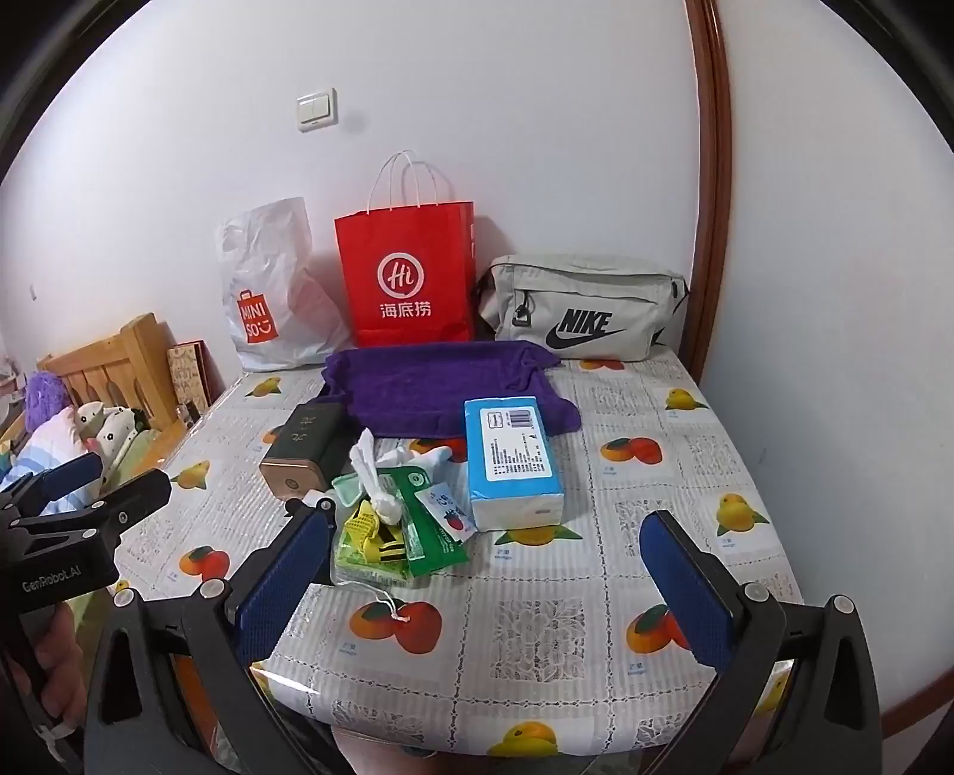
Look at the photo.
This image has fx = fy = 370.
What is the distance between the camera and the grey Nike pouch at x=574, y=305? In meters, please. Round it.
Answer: 0.60 m
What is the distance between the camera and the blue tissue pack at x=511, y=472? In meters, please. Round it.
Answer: 0.35 m
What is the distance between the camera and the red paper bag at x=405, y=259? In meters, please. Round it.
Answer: 0.58 m
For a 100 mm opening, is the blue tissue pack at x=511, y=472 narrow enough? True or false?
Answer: True
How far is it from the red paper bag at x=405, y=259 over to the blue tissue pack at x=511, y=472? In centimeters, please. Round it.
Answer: 42 cm
